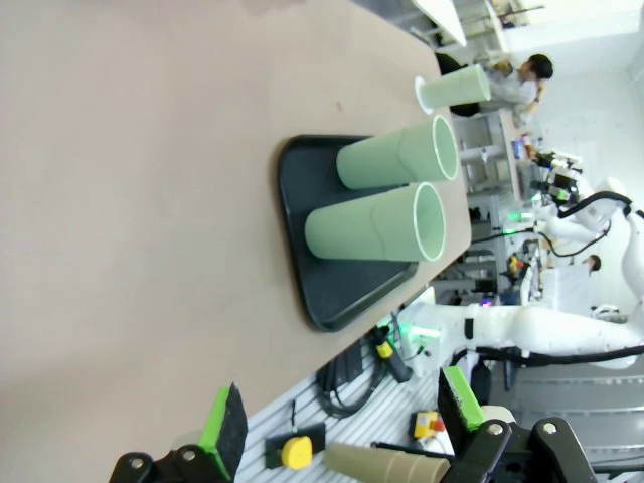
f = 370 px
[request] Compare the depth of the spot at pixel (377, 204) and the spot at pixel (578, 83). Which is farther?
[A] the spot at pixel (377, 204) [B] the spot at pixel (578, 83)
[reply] B
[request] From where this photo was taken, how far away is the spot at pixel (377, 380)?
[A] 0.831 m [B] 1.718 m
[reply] A
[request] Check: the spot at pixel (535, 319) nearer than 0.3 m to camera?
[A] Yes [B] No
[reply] B
